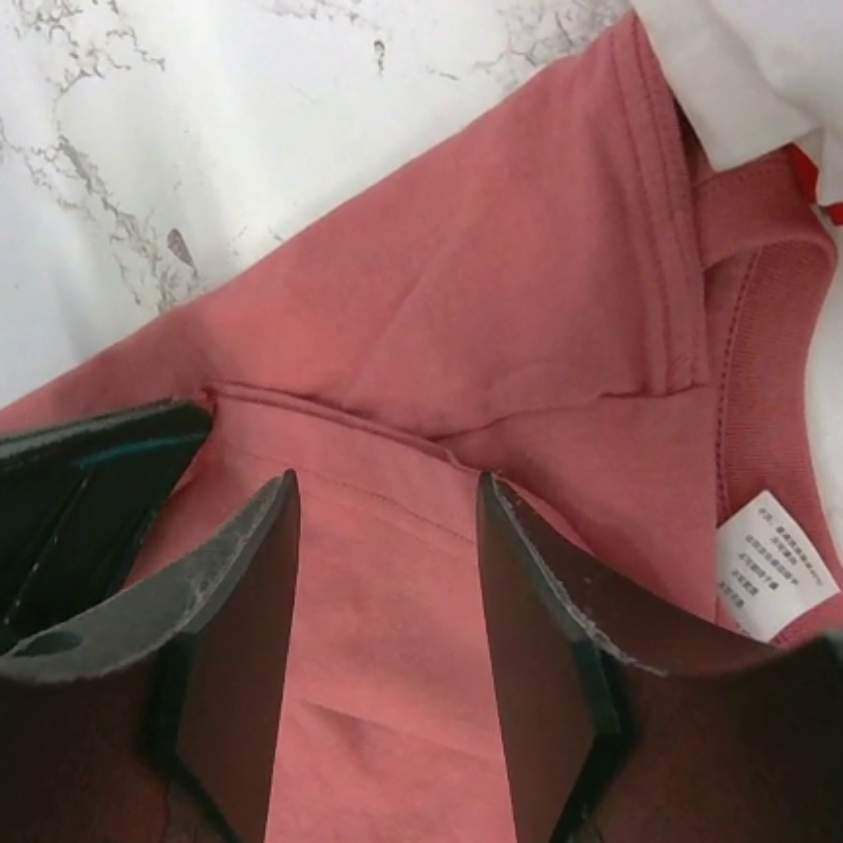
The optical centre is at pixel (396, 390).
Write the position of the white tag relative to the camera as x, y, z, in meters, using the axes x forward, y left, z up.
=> (0.170, -0.084, -0.041)
